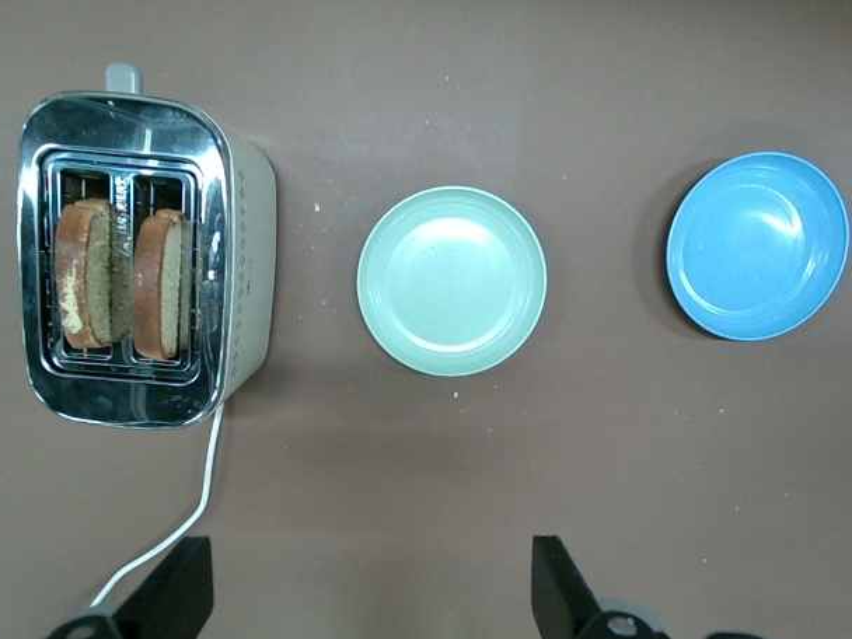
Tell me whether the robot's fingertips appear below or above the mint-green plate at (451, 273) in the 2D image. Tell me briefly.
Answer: In the 2D image, the robot's fingertips are below the mint-green plate at (451, 273).
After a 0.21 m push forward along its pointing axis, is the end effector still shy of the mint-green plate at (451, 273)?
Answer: yes
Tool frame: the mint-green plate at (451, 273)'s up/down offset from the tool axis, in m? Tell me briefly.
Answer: 0.098 m up in the tool frame.
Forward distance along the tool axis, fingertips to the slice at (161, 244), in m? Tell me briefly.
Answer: Around 0.206 m forward.
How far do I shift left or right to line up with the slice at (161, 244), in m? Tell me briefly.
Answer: For the slice at (161, 244): 0.154 m to the left.
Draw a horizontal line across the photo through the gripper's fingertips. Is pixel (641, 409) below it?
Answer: No.
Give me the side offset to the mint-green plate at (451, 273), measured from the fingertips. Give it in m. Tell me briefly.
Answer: Just about 0.056 m to the right.
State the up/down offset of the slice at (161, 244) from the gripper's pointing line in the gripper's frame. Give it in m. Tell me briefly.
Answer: Moving 0.110 m up aligns it.
